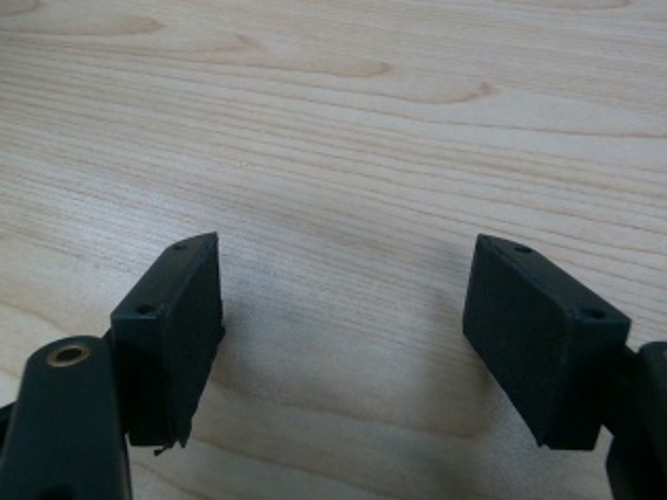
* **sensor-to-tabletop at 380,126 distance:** 139mm
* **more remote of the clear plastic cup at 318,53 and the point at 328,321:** clear plastic cup not found
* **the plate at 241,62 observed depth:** no plate in this image
